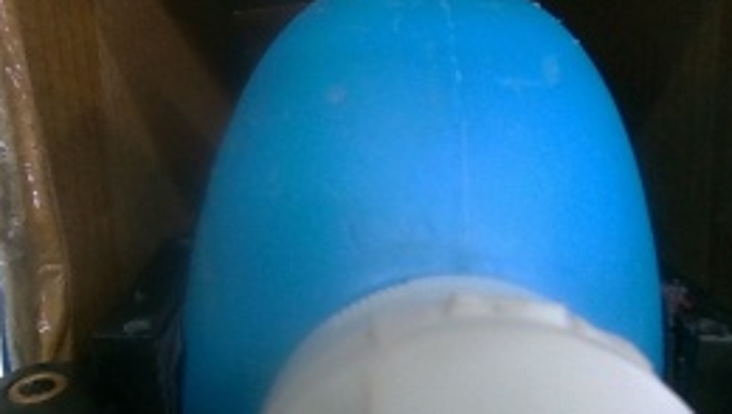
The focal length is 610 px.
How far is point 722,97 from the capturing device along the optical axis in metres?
0.098

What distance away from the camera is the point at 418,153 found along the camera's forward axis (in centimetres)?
7.1

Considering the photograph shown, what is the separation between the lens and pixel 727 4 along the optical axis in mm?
96

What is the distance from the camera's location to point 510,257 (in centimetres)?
6.9

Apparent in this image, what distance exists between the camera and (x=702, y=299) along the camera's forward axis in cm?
8.3

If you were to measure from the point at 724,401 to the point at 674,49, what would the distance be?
55mm

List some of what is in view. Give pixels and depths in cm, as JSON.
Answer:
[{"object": "blue bottle", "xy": [429, 173], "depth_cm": 7.0}]

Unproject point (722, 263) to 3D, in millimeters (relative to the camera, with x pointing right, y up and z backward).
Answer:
(48, -8, -85)

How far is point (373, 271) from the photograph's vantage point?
0.221 ft

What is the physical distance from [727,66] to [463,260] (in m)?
0.059

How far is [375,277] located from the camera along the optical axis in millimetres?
67

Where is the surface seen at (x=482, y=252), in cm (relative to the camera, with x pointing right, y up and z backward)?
(1.3, -0.5, -6.9)

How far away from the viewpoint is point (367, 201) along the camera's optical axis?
0.226ft
